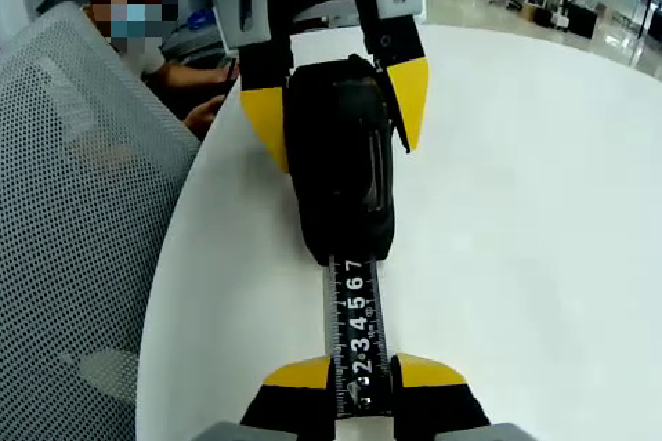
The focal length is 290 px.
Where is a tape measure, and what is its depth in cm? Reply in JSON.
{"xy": [360, 358], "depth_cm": 10.8}
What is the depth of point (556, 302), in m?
0.132
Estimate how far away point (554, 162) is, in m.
0.196
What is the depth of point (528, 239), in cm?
15.6
